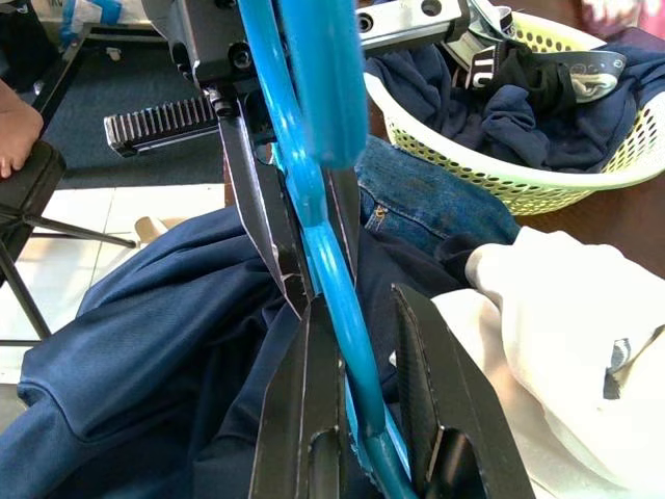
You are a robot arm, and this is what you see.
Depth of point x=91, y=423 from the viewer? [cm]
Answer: 18.7 centimetres
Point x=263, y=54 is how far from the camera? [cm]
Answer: 7.7 centimetres
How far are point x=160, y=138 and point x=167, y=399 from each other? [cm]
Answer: 12.1 centimetres
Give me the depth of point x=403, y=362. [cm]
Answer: 8.3 centimetres
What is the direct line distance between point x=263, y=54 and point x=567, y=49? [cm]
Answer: 52.7 centimetres
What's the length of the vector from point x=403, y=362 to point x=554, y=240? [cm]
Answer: 16.1 centimetres
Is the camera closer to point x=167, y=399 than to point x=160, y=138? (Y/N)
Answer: N
